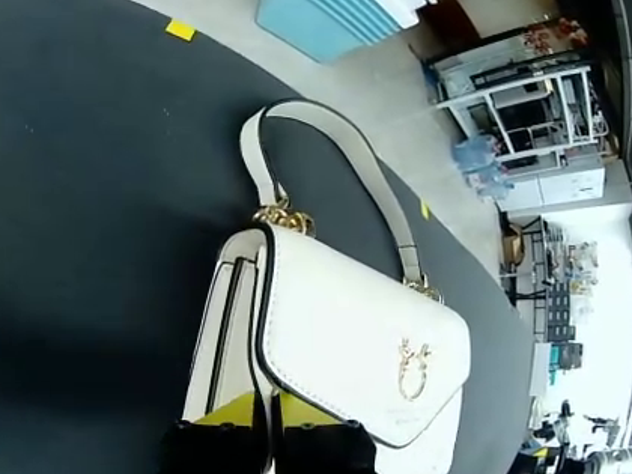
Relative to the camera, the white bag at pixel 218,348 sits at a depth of 10.8 centimetres.
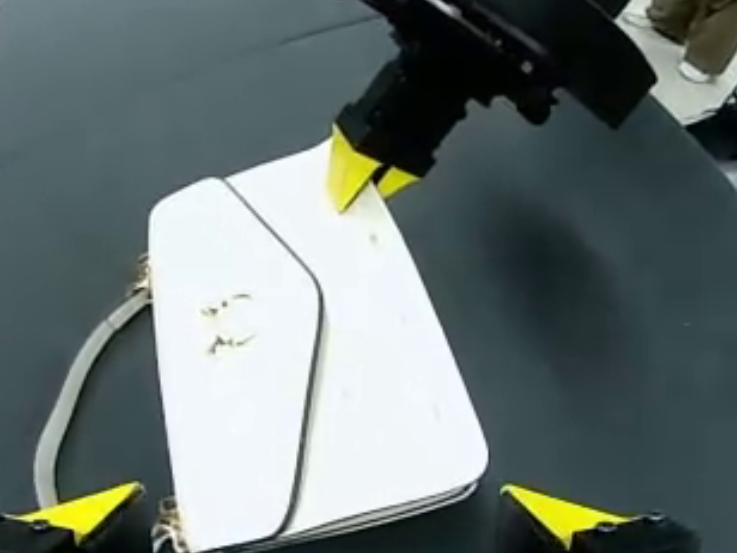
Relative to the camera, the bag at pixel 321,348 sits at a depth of 21.8 centimetres.
